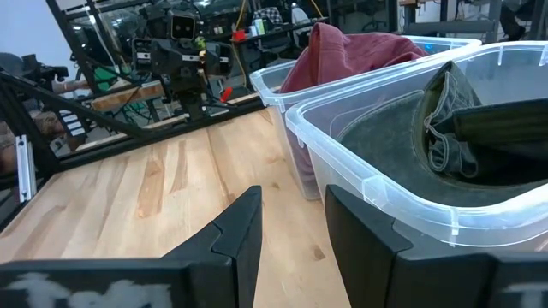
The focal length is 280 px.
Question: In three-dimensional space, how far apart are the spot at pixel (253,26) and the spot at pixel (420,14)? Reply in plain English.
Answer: Close to 259 centimeters.

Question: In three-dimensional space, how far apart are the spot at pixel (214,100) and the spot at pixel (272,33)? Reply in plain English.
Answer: Close to 449 centimeters.

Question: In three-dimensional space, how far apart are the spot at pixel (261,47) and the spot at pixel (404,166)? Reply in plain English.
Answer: Close to 505 centimeters.

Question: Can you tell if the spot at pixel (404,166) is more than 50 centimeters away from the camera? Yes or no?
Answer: no

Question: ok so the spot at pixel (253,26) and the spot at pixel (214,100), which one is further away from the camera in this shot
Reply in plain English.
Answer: The spot at pixel (253,26), by depth.

